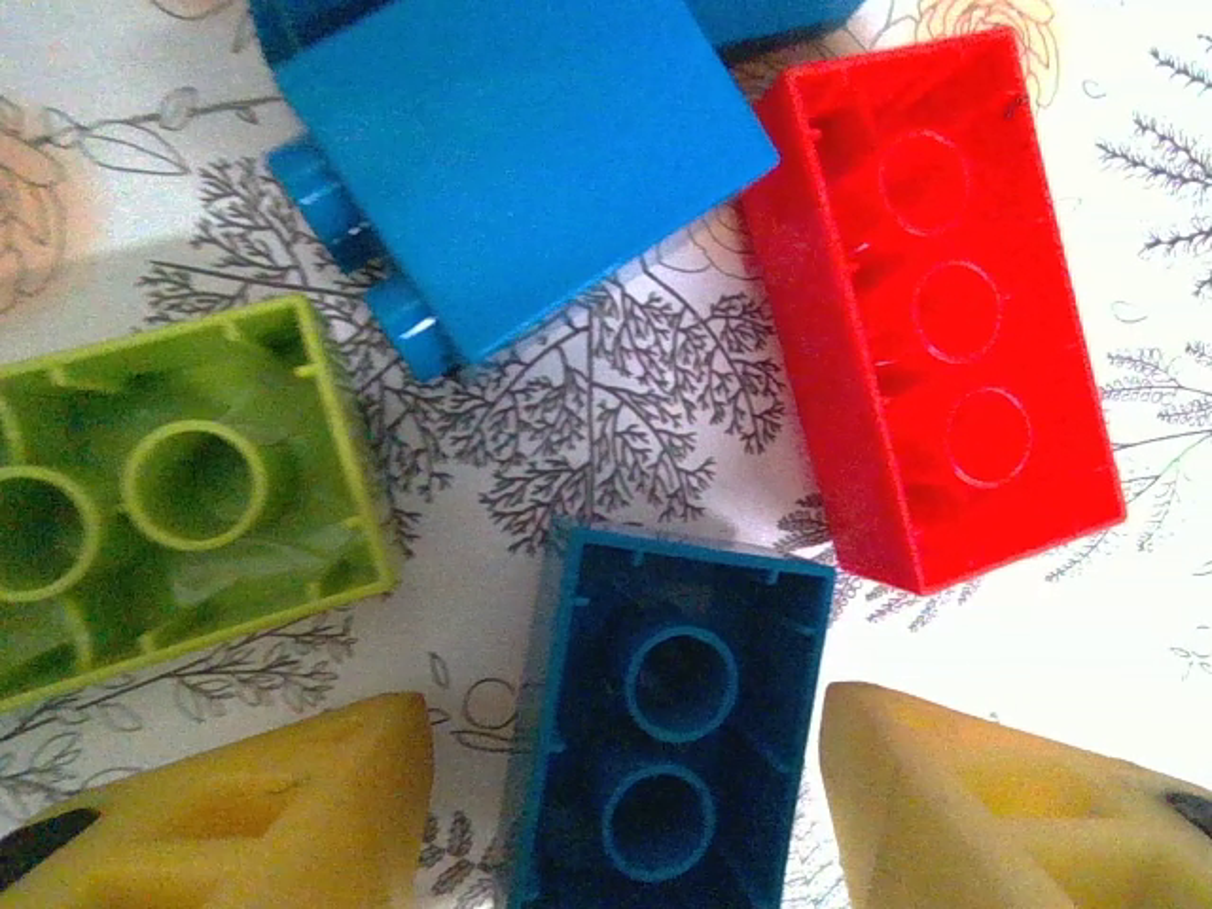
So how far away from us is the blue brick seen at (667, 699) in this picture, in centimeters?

9.0 centimeters

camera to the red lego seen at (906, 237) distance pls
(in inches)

3.5 inches

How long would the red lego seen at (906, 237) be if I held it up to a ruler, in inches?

2.5 inches

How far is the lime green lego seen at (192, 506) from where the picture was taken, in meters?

0.082 meters

